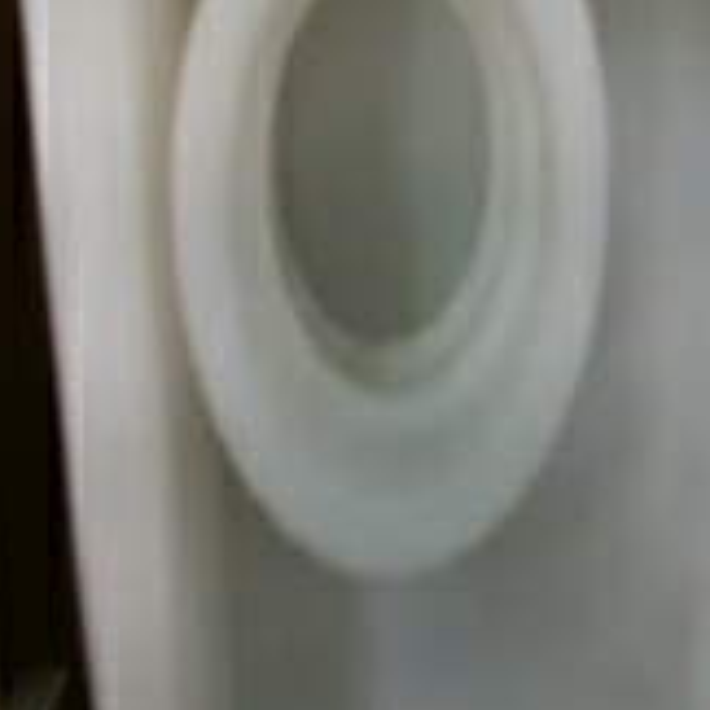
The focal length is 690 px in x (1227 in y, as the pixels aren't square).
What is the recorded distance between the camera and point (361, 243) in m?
0.080

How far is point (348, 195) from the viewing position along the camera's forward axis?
7.9 cm

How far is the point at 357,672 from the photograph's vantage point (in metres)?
0.089

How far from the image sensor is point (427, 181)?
7.9 centimetres

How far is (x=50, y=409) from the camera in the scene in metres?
0.079

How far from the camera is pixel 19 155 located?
7.8cm

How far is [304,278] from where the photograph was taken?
80 millimetres

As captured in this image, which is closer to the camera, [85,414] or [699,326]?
[85,414]

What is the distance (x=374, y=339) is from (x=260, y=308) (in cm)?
2.3

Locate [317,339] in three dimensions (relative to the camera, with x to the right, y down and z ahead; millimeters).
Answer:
(-4, -1, 78)

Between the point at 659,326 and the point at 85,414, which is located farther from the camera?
the point at 659,326

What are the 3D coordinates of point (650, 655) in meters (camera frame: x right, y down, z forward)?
(0.040, 0.023, 0.091)

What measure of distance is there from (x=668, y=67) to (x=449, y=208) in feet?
0.088

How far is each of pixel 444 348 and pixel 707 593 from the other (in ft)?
0.141

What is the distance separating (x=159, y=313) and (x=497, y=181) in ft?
0.130

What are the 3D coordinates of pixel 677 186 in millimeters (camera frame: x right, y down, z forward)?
(38, -11, 80)

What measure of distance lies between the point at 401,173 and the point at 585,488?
0.108ft

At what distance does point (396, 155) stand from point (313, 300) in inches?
0.53

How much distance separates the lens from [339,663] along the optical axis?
0.089 m

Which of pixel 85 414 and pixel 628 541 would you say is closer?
pixel 85 414

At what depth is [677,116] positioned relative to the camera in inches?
3.08
